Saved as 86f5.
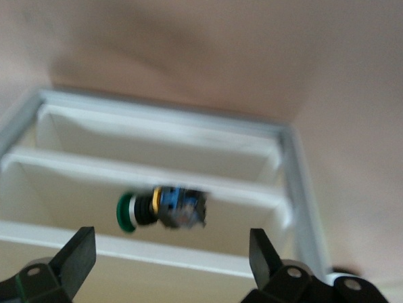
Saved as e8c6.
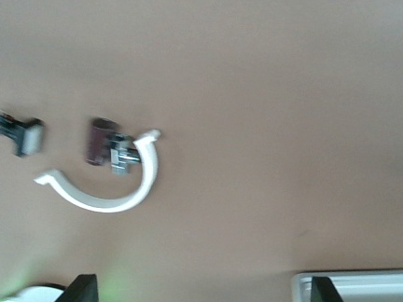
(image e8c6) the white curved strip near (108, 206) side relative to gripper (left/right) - Left.
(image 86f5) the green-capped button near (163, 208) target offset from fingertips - Left by 0.01 metres, up by 0.00 metres, forward by 0.06 metres.
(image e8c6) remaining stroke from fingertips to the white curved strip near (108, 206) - 0.38 metres.
